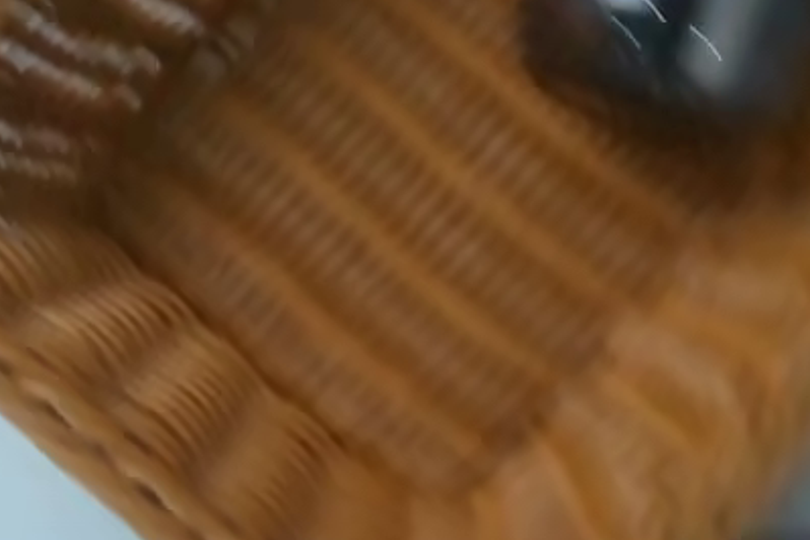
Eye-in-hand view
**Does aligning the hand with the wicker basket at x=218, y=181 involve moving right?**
No.

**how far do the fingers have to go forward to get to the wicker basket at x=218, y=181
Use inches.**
7.0 in along the approach axis.

